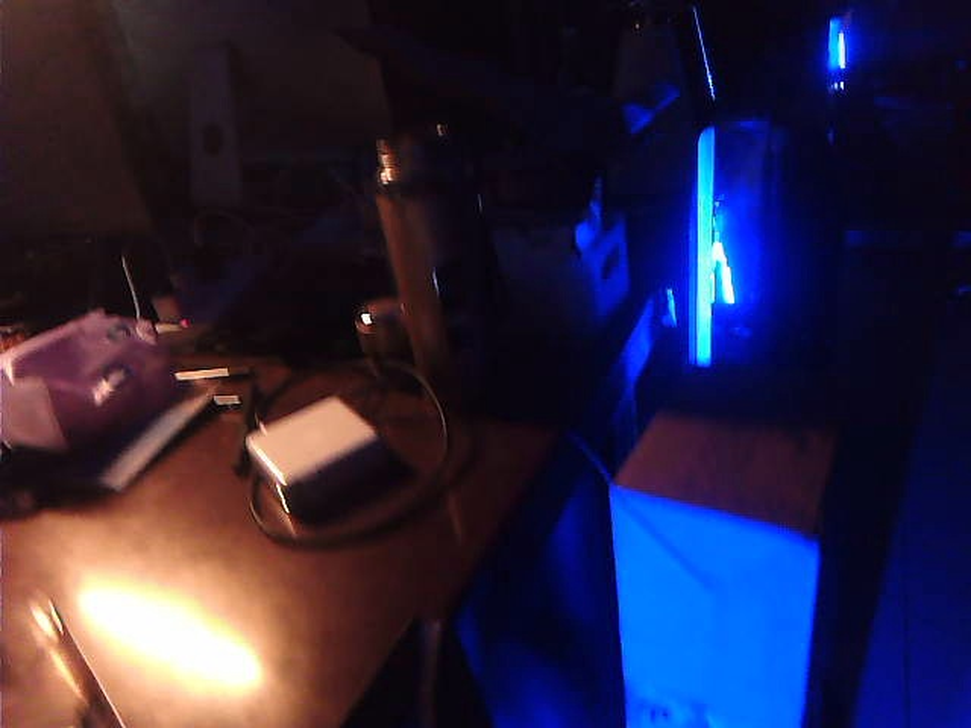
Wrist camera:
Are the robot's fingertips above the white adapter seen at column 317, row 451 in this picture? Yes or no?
No
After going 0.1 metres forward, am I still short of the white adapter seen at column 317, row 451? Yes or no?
Yes
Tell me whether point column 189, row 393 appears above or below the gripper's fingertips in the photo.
Above
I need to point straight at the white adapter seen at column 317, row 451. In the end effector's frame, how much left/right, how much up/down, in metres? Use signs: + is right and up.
-0.126, -0.237
